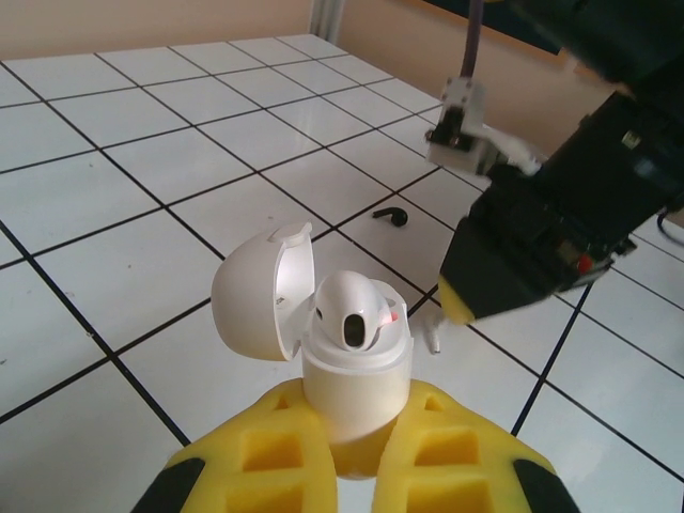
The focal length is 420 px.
What's the camera's distance to the charging case near (358, 374) (cm)? Just the number.
7.0
What is the depth value of point (370, 274) (cm)? Just the number.
33.8
In the actual world, the charging case near (358, 374) is how far from the tiled floor near (128, 203) (cm)? Just the number.
32.0
In this photo, does the tiled floor near (128, 203) lie less than 70 cm from the point the shot was taken from? (Y/N)
Y
Say the depth of point (44, 177). Give it in cm. Just the number.
33.2
the depth at point (589, 216) (cm)? Just the number.
20.3
